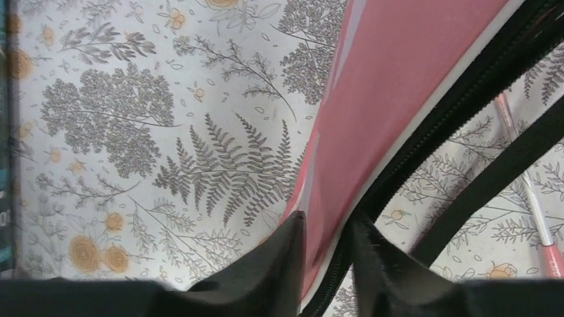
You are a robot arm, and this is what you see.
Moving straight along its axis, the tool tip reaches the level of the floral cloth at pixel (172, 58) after twenty centimetres.
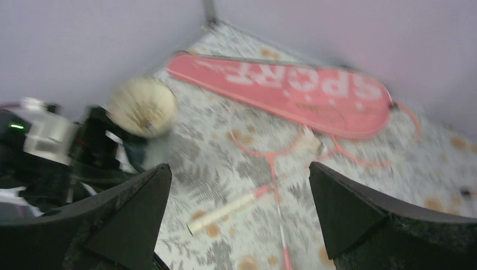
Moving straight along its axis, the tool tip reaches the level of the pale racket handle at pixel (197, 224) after eleven centimetres.
